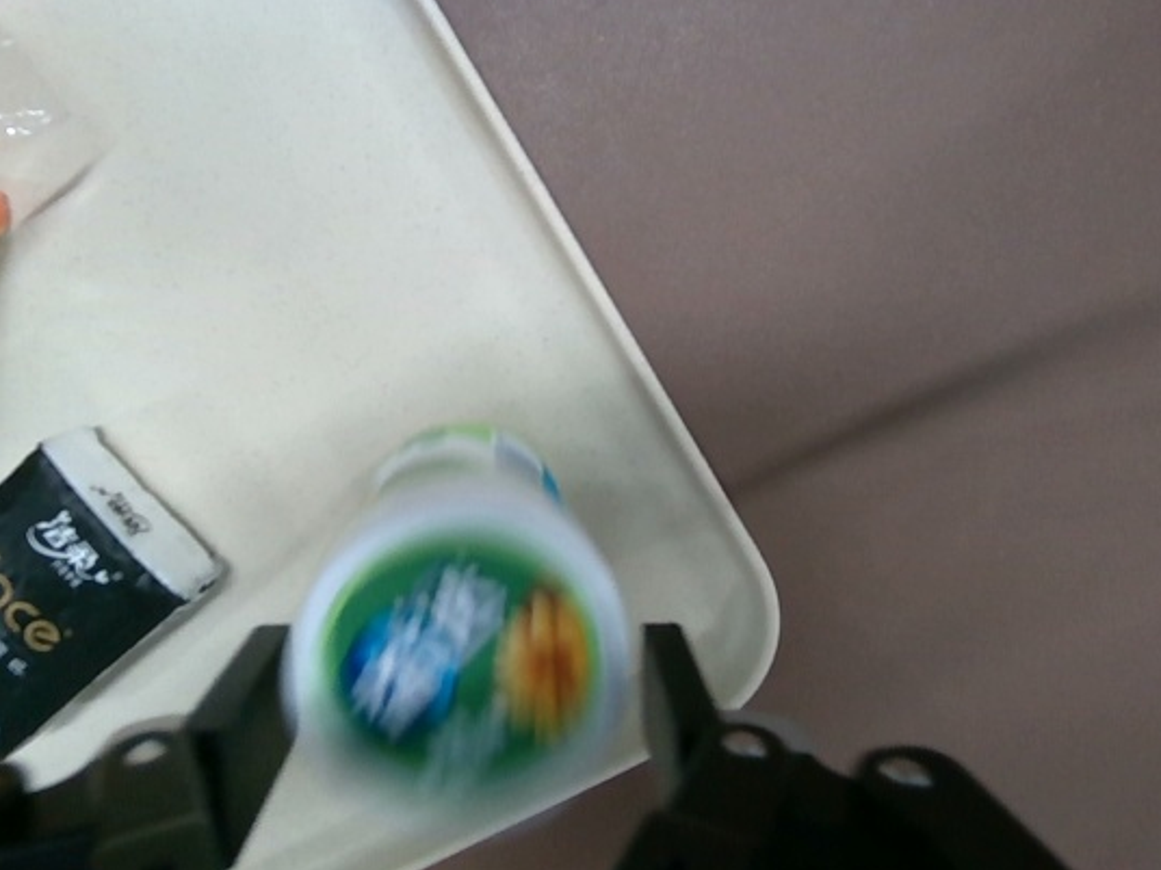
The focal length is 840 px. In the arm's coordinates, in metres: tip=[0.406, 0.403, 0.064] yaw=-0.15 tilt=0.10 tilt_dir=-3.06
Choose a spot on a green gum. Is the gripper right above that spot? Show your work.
Green gum: at (460, 641)
Going straight down, the gripper lands at: (474, 651)
Offset right in the picture ≈ 0.002 m
Offset up in the picture ≈ 0.013 m
Picture right, in the arm's axes = (cos(yaw), sin(yaw)) = (cos(-0.15), sin(-0.15)) = (0.989, -0.149)
Picture up, in the arm's axes = (-sin(yaw), cos(yaw)) = (0.149, 0.989)
Move = offset right × picture right + offset up × picture up = 0.002 × (0.989, -0.149) + 0.013 × (0.149, 0.989) = (0.004, 0.013) m
Target = tip + move = (0.406, 0.403) + (0.004, 0.013) = (0.410, 0.416) m
Length of the move = √(0.004² + 0.013²) = 0.014 m
Lined up (within 0.02 m)? 0.014 < 0.02, so yes
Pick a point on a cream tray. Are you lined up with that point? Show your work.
Cream tray: at (258, 234)
Going straight down, the gripper lands at: (474, 651)
Offset right in the picture ≈ -0.065 m
Offset up in the picture ≈ 0.078 m
Picture right, in the arm's axes = (cos(yaw), sin(yaw)) = (cos(-0.15), sin(-0.15)) = (0.989, -0.149)
Picture up, in the arm's axes = (-sin(yaw), cos(yaw)) = (0.149, 0.989)
Move = offset right × picture right + offset up × picture up = -0.065 × (0.989, -0.149) + 0.078 × (0.149, 0.989) = (-0.053, 0.087) m
Target = tip + move = (0.406, 0.403) + (-0.053, 0.087) = (0.353, 0.490) m
Length of the move = √((-0.053)² + 0.087²) = 0.102 m
Lined up (within 0.02 m)? 0.102 ≥ 0.02, so no
